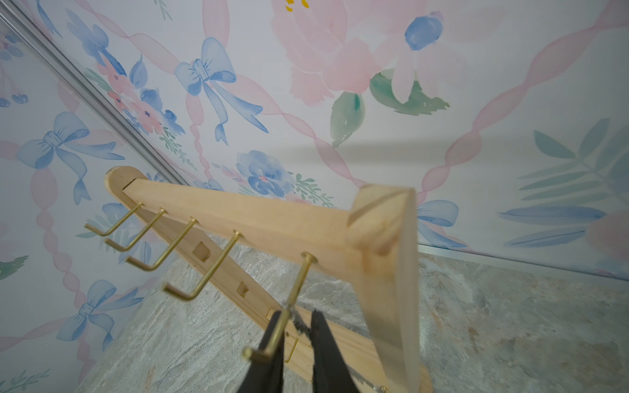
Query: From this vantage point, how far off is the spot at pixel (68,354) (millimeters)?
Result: 560 mm
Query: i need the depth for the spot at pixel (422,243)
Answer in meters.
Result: 0.430 m
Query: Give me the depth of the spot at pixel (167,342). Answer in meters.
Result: 0.504 m
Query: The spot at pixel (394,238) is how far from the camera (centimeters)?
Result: 4.9 cm
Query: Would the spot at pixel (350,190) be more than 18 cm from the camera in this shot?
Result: yes
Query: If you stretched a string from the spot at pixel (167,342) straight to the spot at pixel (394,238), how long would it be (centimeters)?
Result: 63.5 cm
